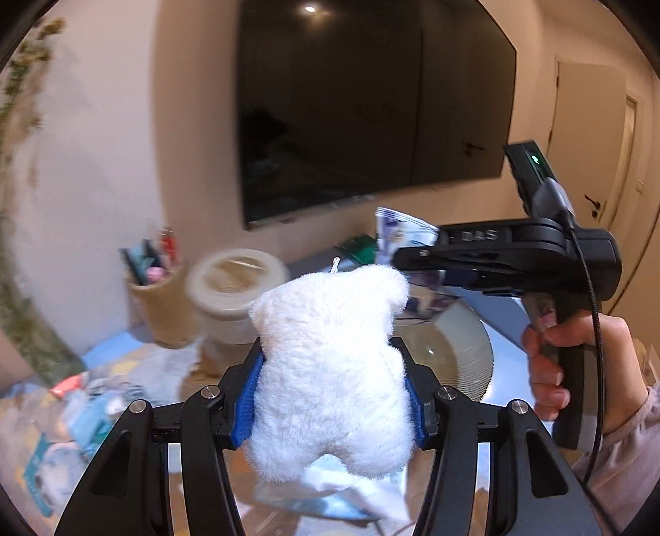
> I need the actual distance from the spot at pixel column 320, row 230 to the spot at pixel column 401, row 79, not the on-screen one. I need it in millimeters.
About 329 millimeters, straight-line.
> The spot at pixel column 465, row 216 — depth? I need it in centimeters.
The depth is 91.6 centimeters.
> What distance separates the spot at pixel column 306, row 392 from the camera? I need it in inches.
Estimated at 3.3 inches.
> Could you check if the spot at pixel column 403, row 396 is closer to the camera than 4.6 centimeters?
nope
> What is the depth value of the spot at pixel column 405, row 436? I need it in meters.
I'd say 0.075 meters.
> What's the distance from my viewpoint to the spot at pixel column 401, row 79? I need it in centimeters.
Its depth is about 30.1 centimeters.
